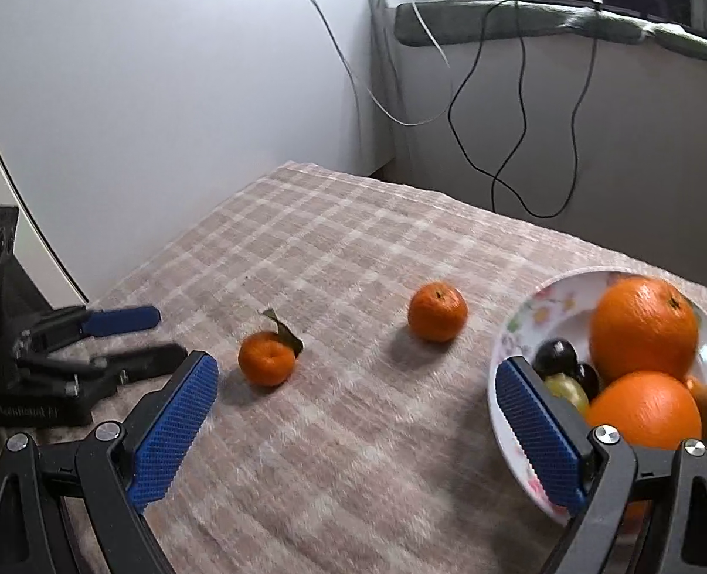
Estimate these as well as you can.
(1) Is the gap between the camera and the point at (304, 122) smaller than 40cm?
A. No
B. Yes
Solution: A
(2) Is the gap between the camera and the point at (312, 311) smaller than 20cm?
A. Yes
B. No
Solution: B
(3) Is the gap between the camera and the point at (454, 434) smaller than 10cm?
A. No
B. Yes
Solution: A
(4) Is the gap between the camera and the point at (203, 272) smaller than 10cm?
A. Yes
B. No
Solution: B
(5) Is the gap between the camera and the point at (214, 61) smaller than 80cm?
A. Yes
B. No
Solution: A
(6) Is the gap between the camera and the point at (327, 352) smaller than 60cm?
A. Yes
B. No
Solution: A
